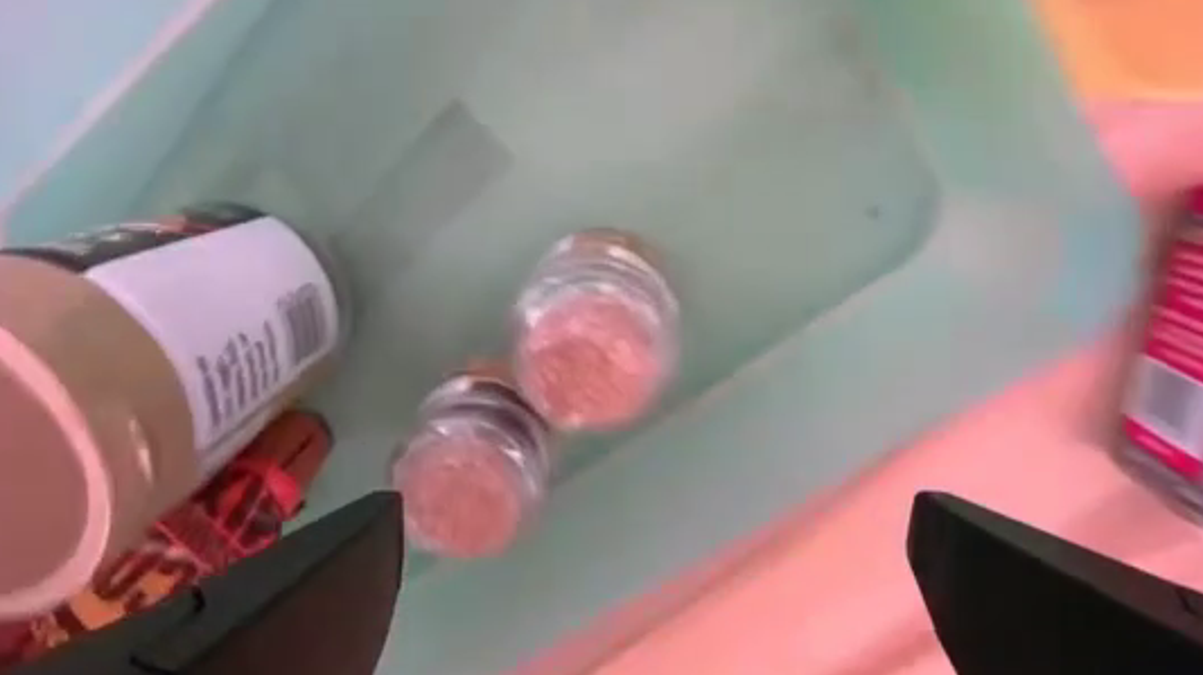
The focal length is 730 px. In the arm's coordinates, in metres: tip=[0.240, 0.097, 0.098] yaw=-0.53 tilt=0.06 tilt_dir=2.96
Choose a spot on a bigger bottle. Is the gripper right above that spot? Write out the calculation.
Bigger bottle: at (82, 409)
Where the gripper would land: (657, 389)
Error right in the image ≈ -0.092 m
Error up in the image ≈ 0.015 m (as if seen from straight overhead; perspective puts the point's pixel below the landing spot)
Image right, in the arm's axes = (cos(yaw), sin(yaw)) = (cos(-0.53), sin(-0.53)) = (0.863, -0.506)
Image up, in the arm's axes = (-sin(yaw), cos(yaw)) = (0.506, 0.863)
Move = error right · image right + error up · image up = -0.092 · (0.863, -0.506) + 0.015 · (0.506, 0.863) = (-0.072, 0.059) m
New position = tip + move = (0.240, 0.097) + (-0.072, 0.059) = (0.168, 0.156) m
Length of the move = √((-0.072)² + 0.059²) = 0.093 m
Lined up (within 0.02 m)? 0.093 ≥ 0.02, so no
